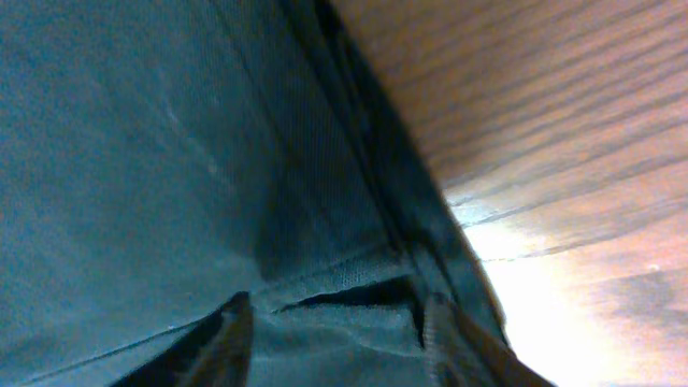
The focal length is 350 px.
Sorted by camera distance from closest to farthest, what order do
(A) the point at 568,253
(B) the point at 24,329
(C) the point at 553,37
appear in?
(C) the point at 553,37 < (A) the point at 568,253 < (B) the point at 24,329

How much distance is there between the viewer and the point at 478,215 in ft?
0.363

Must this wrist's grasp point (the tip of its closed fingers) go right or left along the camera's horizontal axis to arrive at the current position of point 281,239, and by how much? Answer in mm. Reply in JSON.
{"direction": "left", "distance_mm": 19}

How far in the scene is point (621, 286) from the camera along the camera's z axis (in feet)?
0.367

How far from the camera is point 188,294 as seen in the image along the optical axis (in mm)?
124

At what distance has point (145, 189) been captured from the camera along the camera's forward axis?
115mm

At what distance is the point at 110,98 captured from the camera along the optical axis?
0.344 ft

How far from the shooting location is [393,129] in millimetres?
100

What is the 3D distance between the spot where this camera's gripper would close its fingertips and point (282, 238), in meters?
0.033

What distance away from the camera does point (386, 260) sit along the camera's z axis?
108 millimetres

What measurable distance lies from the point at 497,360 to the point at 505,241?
0.060 m

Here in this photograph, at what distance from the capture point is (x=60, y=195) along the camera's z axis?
0.121m

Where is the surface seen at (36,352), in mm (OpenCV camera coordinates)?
(-125, 66, 142)

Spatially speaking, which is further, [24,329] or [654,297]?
[24,329]

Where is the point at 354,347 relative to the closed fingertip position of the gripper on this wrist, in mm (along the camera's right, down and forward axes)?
(5, 21, 30)

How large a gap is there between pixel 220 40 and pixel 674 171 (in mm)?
130

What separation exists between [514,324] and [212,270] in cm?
10.8

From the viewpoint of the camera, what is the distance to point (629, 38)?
0.086m

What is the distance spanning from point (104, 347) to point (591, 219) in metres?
0.181

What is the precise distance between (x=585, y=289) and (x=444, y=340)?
68 mm

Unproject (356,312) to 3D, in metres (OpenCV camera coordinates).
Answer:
(0.005, 0.039, 0.114)

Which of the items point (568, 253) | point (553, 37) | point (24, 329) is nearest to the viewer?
point (553, 37)

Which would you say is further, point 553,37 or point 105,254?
point 105,254

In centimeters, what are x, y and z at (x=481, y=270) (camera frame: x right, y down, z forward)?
(4.8, 2.7, 11.8)

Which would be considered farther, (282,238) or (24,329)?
(24,329)

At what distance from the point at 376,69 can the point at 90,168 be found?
0.099 m

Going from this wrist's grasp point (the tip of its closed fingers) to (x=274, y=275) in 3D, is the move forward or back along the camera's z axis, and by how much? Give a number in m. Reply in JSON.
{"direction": "forward", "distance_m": 0.021}
